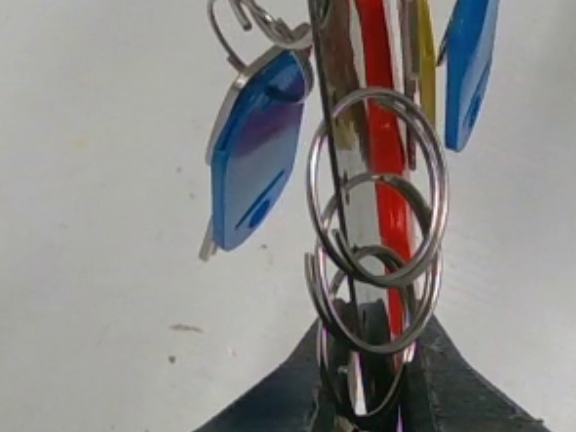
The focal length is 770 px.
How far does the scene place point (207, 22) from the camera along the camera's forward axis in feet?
1.477

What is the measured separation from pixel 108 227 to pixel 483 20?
1.032 ft

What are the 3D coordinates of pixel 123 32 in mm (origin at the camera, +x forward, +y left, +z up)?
(448, 92, 104)

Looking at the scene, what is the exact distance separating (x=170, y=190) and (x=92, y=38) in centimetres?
10.4

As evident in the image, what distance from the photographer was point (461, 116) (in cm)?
13.3

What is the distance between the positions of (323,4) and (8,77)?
373mm

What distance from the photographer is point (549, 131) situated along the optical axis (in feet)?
1.392

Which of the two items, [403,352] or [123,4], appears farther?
[123,4]

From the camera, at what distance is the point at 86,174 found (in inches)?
16.52

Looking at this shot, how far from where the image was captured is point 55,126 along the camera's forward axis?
42.9 centimetres

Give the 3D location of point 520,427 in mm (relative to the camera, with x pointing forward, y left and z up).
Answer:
(82, -26, -23)

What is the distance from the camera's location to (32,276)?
402 mm

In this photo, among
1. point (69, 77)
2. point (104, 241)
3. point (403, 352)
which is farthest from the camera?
point (69, 77)

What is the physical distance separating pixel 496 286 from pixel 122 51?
0.245m

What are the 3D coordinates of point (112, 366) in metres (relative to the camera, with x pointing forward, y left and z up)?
(0.385, 0.085, -0.073)

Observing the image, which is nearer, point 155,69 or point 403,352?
point 403,352

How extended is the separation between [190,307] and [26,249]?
89 millimetres

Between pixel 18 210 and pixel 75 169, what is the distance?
0.035 m

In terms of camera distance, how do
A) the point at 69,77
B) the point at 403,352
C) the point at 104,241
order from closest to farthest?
the point at 403,352
the point at 104,241
the point at 69,77

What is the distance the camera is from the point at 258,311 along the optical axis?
0.393m

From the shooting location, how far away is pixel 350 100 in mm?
107

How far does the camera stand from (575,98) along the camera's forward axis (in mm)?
431

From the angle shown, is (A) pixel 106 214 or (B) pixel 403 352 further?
(A) pixel 106 214
